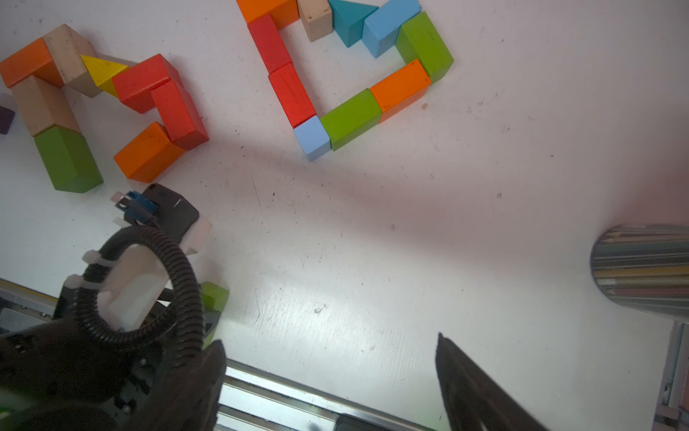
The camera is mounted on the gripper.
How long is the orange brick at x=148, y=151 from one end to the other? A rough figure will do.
6 centimetres
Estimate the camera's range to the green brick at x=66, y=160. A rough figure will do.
26 centimetres
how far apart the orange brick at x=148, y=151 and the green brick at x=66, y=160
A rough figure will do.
9 centimetres
